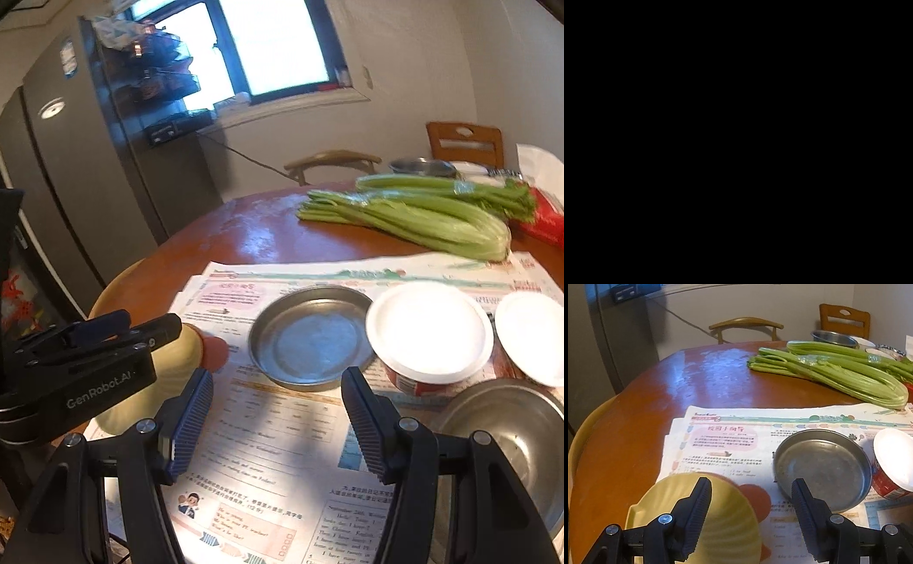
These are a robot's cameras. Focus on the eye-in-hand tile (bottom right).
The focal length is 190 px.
Tell me the distance from the viewpoint to the yellow plate seen at (x=708, y=545). Use centimetres. Return JSON. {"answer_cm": 15.9}
Is point (x=756, y=450) farther from the camera than the orange plate seen at (x=754, y=499), or is it the other way around? Return JSON. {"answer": "point (x=756, y=450)"}
Say whether the newspaper seen at (x=726, y=438) sits closer to the lens than point (x=663, y=339) does. Return JSON. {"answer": true}
What's the depth of point (x=839, y=368) in this frame in centimetres? Return JSON. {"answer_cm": 37.6}
Give the depth of point (x=660, y=332) relative to the camera. Use centimetres. Return JSON. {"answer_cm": 117.6}
